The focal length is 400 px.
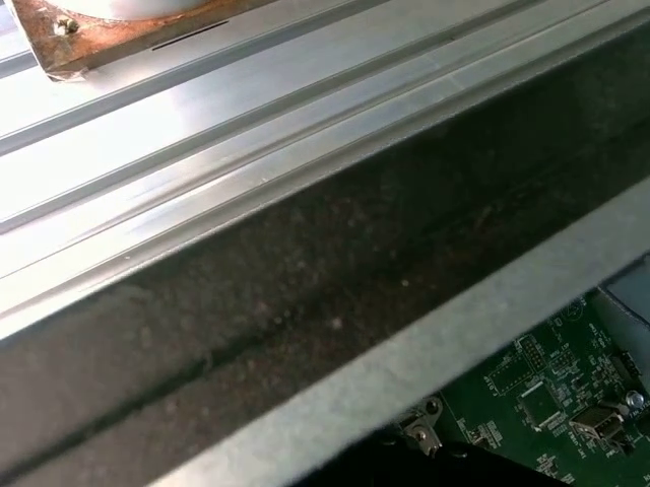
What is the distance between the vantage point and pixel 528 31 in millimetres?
242

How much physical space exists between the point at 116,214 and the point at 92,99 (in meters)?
0.063

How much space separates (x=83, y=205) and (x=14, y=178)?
35 millimetres

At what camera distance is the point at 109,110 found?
0.674 feet

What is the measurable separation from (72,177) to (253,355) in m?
0.211

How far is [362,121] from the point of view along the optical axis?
8.61 inches

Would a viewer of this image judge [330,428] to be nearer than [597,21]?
Yes

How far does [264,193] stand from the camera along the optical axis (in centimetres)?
20.4

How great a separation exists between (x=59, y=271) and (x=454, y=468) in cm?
18.7

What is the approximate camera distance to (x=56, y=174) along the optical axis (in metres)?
0.196

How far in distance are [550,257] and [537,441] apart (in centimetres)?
18.6

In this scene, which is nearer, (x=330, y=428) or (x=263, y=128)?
(x=330, y=428)

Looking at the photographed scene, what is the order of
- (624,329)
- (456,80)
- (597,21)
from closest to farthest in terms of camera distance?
(624,329)
(456,80)
(597,21)

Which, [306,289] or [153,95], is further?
[153,95]

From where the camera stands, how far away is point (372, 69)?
8.92 inches

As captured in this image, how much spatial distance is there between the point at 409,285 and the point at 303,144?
0.191 m

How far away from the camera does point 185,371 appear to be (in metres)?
0.028

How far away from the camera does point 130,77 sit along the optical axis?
210 millimetres

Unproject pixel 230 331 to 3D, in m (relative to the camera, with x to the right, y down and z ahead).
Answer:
(-0.007, 0.006, 0.028)

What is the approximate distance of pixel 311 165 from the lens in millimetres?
210

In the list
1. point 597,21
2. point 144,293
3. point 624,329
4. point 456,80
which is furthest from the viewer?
point 597,21

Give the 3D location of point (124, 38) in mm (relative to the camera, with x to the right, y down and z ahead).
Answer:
(-104, -109, 206)

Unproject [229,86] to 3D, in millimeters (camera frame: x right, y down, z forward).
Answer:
(-52, -87, 215)
